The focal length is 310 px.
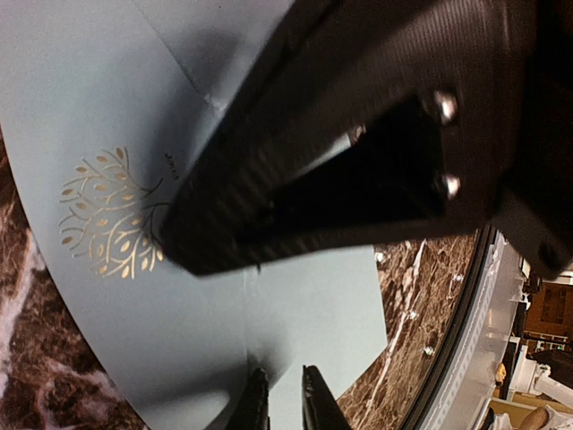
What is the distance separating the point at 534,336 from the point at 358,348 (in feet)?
15.209

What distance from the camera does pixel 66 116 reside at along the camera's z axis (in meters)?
0.057

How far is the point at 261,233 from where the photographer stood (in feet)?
0.211

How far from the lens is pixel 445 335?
0.212 meters

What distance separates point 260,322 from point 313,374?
0.077ft

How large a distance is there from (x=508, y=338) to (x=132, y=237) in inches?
31.36

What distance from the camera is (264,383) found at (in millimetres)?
80

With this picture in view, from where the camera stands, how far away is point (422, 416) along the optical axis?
202 millimetres

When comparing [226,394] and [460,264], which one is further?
[460,264]

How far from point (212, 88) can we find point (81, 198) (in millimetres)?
46

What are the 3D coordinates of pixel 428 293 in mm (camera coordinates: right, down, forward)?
(97, 50, 179)

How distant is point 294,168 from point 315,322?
0.079 m

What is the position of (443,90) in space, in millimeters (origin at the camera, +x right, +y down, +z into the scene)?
(22, -17, 35)

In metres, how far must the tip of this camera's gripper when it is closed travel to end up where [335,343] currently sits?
0.033

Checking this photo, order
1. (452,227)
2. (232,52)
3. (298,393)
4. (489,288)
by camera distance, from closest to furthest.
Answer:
(452,227) < (232,52) < (298,393) < (489,288)

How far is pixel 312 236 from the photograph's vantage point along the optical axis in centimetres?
6.8

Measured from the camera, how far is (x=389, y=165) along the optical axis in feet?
0.235

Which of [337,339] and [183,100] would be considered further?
[337,339]

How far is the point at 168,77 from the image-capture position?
0.237 ft

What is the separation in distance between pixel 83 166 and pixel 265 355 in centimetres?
7.9

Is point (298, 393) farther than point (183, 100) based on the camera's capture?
Yes

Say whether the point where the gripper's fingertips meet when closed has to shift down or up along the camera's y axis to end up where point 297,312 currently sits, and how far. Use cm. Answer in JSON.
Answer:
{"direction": "up", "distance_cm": 2.1}

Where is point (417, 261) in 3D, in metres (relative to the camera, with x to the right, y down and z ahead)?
(0.081, 0.026, 0.166)

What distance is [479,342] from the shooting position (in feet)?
0.967

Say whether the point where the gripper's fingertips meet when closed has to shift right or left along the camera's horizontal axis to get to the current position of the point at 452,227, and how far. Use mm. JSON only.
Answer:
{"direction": "right", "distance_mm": 37}

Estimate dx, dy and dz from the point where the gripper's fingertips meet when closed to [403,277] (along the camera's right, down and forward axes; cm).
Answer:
(6.5, -2.1, 6.2)

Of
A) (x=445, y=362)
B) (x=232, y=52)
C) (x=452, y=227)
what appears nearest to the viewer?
(x=452, y=227)
